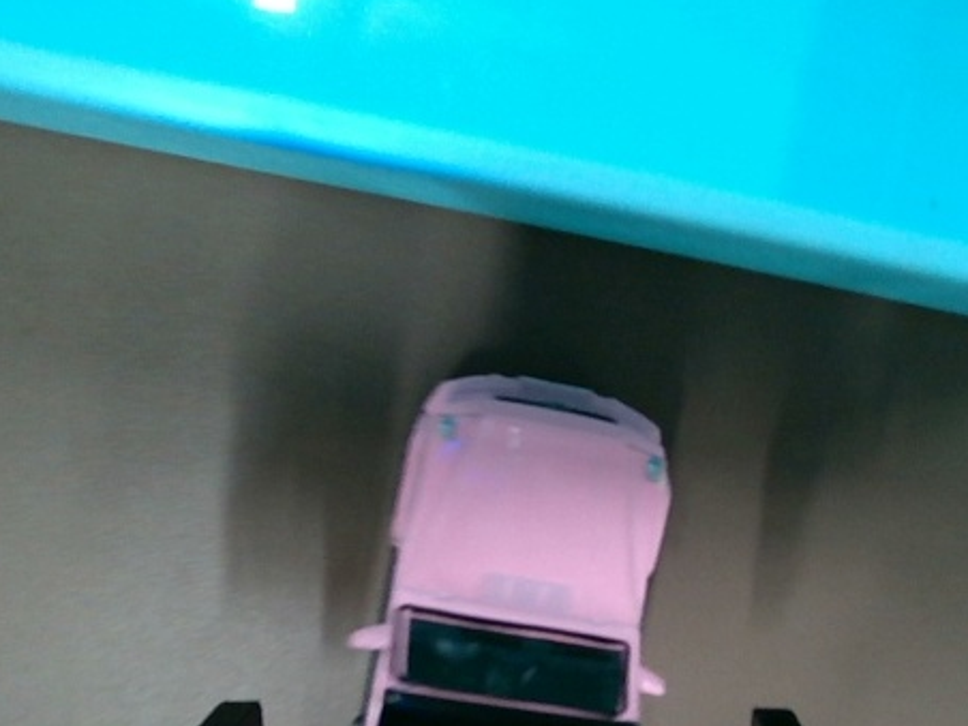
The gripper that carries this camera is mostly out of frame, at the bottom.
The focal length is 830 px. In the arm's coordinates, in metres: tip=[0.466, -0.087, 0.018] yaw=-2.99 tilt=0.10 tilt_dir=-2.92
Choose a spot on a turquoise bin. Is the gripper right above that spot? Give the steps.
Turquoise bin: pixel (585, 56)
Where the gripper would land: (513, 724)
Gap right in the picture ≈ 0.019 m
Gap up in the picture ≈ 0.137 m
Picture right, in the arm's axes = (cos(yaw), sin(yaw)) = (cos(-2.99), sin(-2.99)) = (-0.989, -0.151)
Picture up, in the arm's axes = (-sin(yaw), cos(yaw)) = (0.151, -0.989)
Move = gap right × picture right + gap up × picture up = 0.019 × (-0.989, -0.151) + 0.137 × (0.151, -0.989) = (0.002, -0.138) m
Target = tip + move = (0.466, -0.087) + (0.002, -0.138) = (0.468, -0.225) m
Distance to move = √(0.002² + (-0.138)²) = 0.138 m
Lined up (within 0.02 m)? 0.138 ≥ 0.02, so no
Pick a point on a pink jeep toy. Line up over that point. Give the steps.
Pink jeep toy: pixel (510, 656)
Where the gripper would land: (513, 724)
Gap right in the picture ≈ -0.001 m
Gap up in the picture ≈ 0.022 m
Picture right, in the arm's axes = (cos(yaw), sin(yaw)) = (cos(-2.99), sin(-2.99)) = (-0.989, -0.151)
Picture up, in the arm's axes = (-sin(yaw), cos(yaw)) = (0.151, -0.989)
Move = gap right × picture right + gap up × picture up = -0.001 × (-0.989, -0.151) + 0.022 × (0.151, -0.989) = (0.004, -0.022) m
Target = tip + move = (0.466, -0.087) + (0.004, -0.022) = (0.470, -0.109) m
Distance to move = √(0.004² + (-0.022)²) = 0.022 m
Already lined up (within 0.02 m)? 0.022 ≥ 0.02, so no
